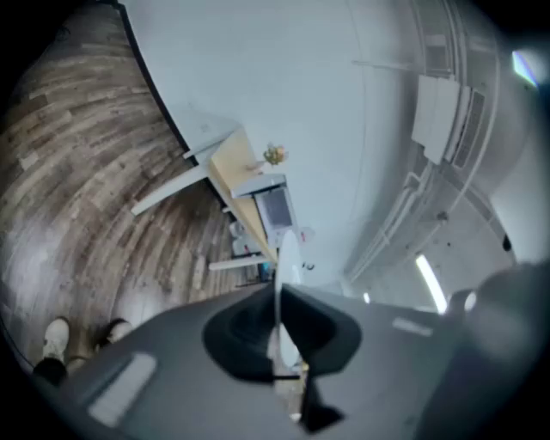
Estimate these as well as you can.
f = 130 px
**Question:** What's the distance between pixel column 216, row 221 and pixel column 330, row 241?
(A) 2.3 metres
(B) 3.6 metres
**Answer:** A

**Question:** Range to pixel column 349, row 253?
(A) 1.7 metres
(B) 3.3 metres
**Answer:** B

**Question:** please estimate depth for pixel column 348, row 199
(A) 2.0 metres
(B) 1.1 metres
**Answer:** A

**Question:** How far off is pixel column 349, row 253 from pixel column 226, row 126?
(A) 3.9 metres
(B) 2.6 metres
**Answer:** A

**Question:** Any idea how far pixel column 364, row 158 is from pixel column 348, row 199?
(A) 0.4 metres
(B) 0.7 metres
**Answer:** B

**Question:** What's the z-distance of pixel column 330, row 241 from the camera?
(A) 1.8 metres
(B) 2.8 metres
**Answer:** B

